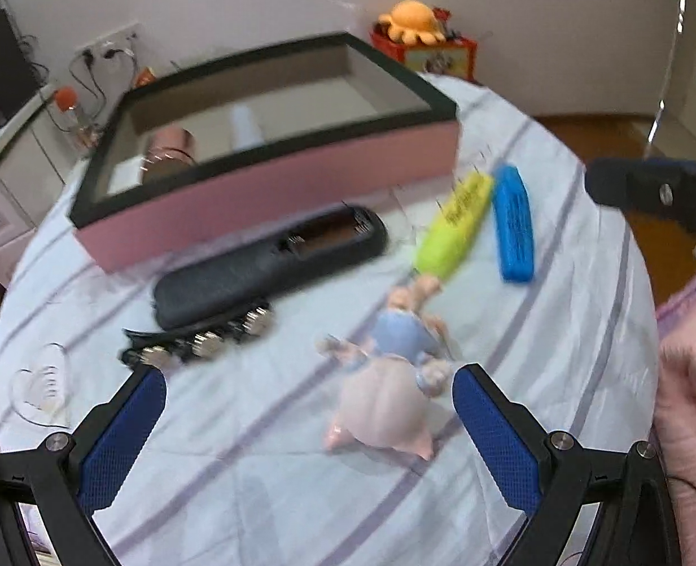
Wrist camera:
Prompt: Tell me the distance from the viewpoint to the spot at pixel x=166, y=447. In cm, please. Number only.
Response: 14.2

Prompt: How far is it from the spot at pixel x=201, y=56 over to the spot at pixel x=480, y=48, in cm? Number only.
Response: 112.1

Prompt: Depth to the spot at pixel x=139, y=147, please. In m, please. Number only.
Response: 0.311

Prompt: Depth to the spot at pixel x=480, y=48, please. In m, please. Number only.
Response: 1.159

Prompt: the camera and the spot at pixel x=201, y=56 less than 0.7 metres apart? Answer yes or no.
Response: no

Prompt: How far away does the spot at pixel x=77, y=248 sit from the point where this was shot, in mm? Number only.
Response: 226

